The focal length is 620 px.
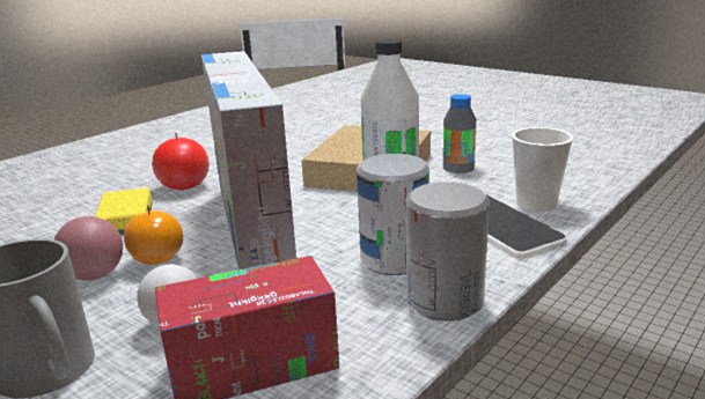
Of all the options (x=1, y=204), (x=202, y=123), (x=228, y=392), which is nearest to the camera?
(x=228, y=392)

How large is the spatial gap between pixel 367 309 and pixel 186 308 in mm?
183

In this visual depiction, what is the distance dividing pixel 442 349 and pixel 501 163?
0.473 m

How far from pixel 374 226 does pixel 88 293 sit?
0.971 feet

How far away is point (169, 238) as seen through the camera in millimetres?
664

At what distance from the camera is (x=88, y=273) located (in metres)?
0.634

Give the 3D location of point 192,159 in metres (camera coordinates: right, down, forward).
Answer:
(-0.216, -0.055, 0.853)

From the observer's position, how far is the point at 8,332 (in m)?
0.470

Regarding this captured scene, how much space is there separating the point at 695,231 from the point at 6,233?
2.541 meters

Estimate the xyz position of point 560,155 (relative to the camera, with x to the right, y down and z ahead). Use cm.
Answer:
(24.8, -5.2, 73.2)

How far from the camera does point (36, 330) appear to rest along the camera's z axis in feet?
1.565

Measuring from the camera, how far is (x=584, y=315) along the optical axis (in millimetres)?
2015

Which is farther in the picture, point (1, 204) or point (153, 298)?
point (1, 204)

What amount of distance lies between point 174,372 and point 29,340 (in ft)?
0.384

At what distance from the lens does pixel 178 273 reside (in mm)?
556

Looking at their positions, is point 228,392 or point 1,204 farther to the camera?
point 1,204

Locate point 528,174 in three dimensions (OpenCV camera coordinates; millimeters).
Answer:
(214, -31, 748)

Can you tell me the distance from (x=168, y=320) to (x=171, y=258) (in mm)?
242

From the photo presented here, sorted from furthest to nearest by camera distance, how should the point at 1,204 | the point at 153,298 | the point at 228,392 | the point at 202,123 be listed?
the point at 202,123 > the point at 1,204 > the point at 153,298 > the point at 228,392

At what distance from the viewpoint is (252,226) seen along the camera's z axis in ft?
1.930

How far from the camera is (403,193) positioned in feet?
1.972

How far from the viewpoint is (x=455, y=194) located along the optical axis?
0.548m
